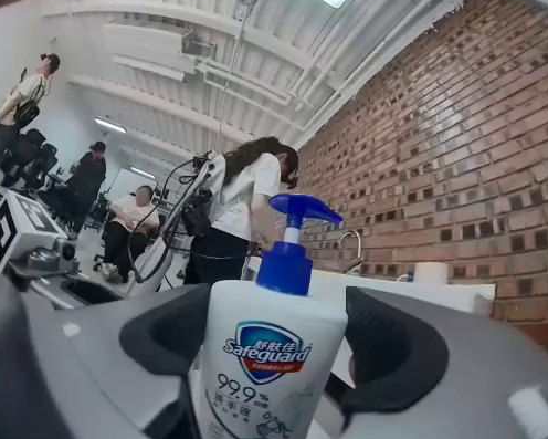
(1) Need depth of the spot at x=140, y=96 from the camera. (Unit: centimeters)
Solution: Estimated at 216.0 cm.
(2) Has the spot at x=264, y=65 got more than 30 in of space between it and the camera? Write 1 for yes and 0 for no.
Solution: 1
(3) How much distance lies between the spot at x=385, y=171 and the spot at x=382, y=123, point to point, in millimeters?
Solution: Approximately 389 mm.
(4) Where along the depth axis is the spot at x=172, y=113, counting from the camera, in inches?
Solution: The depth is 97.4 in.
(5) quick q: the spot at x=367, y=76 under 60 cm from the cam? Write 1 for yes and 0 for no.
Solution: 0
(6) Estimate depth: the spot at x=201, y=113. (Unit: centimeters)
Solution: Looks like 261.3 cm.
